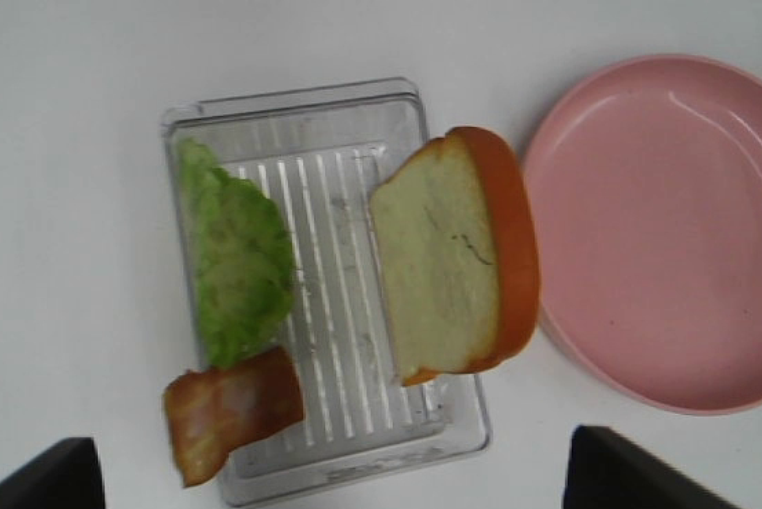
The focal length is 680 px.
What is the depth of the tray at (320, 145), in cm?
35.7
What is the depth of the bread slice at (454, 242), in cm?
28.6
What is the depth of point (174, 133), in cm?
33.2
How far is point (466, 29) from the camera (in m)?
0.420
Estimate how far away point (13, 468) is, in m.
0.340
